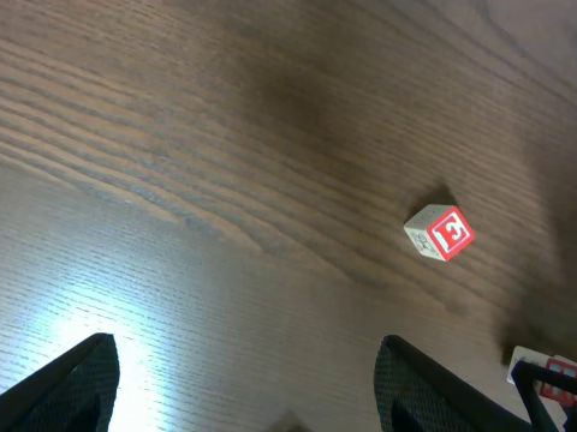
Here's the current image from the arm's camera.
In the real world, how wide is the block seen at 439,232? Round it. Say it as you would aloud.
Four centimetres
